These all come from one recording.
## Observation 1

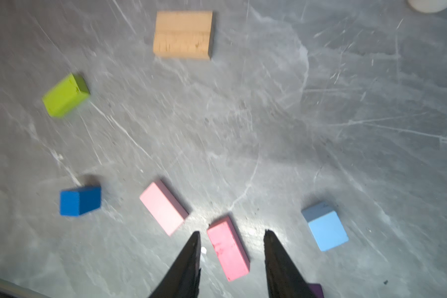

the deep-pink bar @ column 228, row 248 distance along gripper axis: 6 cm
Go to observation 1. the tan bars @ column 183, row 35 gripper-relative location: 6 cm left; 11 cm up; 18 cm forward
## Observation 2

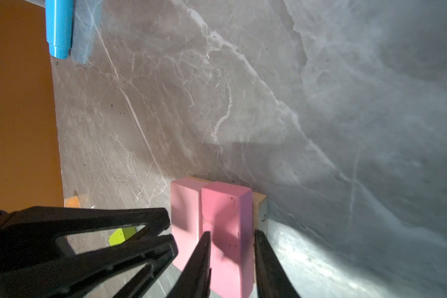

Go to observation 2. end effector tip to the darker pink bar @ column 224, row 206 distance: 2 cm
